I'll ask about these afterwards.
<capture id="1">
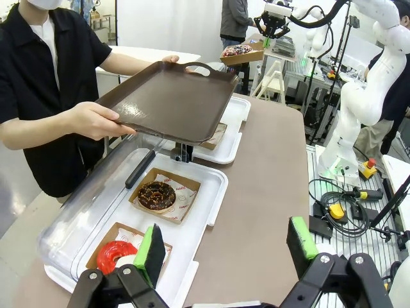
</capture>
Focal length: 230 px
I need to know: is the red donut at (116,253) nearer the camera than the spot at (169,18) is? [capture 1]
yes

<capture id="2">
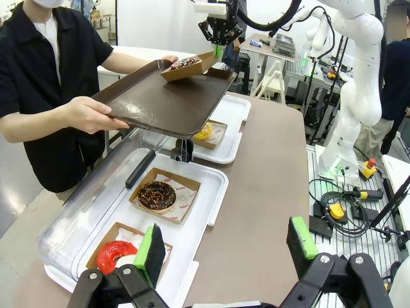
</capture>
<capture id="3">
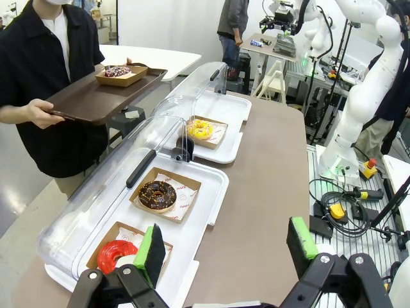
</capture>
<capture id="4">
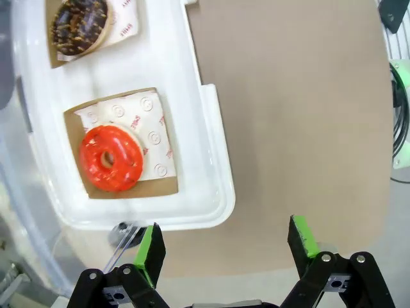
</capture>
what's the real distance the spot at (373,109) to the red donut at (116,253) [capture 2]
approx. 0.91 m

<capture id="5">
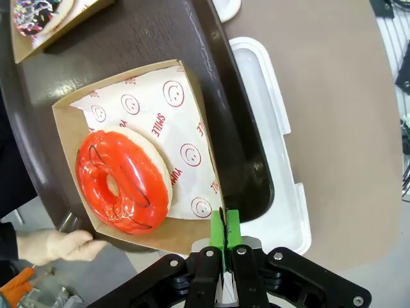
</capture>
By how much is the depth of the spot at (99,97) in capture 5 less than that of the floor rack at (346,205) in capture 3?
0.63 m

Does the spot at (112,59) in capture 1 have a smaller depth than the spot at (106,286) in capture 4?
no

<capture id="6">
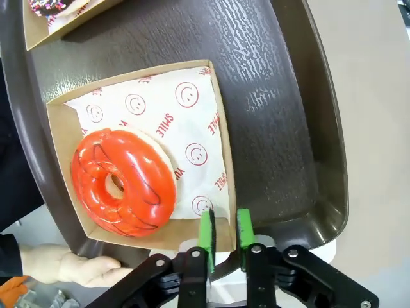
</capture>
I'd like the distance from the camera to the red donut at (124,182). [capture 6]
approx. 0.15 m

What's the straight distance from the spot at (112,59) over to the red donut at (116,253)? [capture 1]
approx. 0.63 m

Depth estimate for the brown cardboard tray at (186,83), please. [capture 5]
approx. 0.15 m

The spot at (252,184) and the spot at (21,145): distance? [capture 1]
approx. 0.62 m

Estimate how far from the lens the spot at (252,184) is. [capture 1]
approx. 0.66 m

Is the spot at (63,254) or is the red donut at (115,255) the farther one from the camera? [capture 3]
the red donut at (115,255)

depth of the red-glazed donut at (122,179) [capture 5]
approx. 0.16 m

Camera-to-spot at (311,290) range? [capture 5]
approx. 0.08 m

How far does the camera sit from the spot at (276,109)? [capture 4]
approx. 0.27 m

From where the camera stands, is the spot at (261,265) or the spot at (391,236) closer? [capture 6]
the spot at (261,265)

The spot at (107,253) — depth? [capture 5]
approx. 1.94 m

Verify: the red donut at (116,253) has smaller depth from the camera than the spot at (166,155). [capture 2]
yes

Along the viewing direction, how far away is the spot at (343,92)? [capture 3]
approx. 1.97 m

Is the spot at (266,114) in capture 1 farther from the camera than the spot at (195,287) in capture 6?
yes

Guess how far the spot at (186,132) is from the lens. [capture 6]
approx. 0.16 m

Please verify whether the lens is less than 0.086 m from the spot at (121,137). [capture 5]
no

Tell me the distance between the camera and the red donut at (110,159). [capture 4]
approx. 0.29 m

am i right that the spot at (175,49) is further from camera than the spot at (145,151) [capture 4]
no

